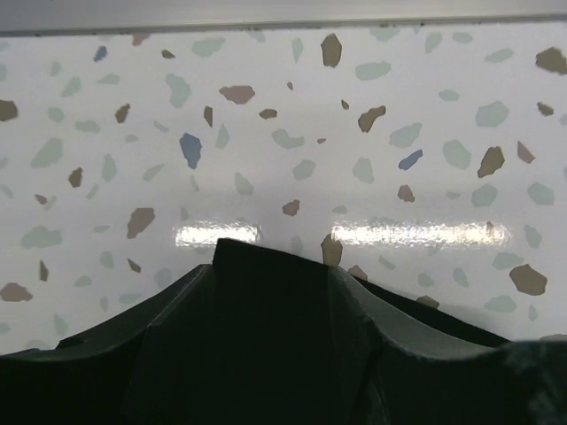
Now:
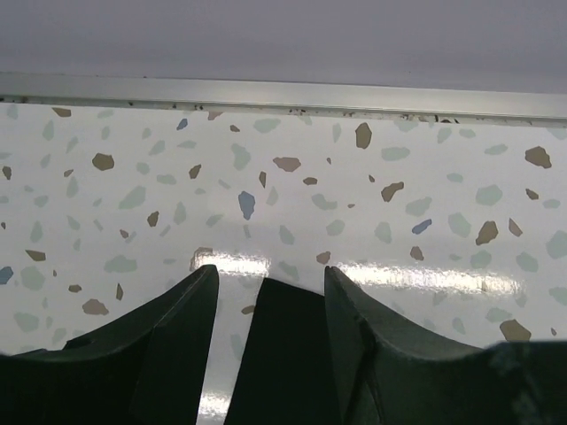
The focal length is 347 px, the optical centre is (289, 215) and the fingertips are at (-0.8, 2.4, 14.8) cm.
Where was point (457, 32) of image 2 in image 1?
out of view
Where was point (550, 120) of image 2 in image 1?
[566, 14]
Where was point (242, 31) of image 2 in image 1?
out of view
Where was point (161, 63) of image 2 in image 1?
out of view
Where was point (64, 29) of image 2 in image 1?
out of view
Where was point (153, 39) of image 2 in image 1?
out of view
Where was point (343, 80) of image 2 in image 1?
out of view
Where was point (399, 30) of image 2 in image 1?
out of view
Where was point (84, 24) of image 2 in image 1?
out of view
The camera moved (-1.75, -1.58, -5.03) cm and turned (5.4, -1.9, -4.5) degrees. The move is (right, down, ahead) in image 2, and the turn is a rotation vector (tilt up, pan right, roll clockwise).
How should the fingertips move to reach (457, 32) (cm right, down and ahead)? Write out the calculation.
Same point in image 1: out of view, so can't triangulate
Estimated depth ~ 21.5 cm
Right of the camera ~ 10.6 cm
Down from the camera ~ -11.5 cm
Offset = (right, down, depth) - fingertips = (10.6, -11.5, 21.5) - (-0.8, 2.4, 14.8) = (11.4, -13.9, 6.7) cm
Between the fingers? no
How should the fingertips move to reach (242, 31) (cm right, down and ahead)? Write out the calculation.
Same point in image 1: out of view, so can't triangulate
Estimated depth ~ 23.3 cm
Right of the camera ~ -3.2 cm
Down from the camera ~ -12.5 cm
Offset = (right, down, depth) - fingertips = (-3.2, -12.5, 23.3) - (-0.8, 2.4, 14.8) = (-2.4, -14.9, 8.5) cm
Between the fingers? no
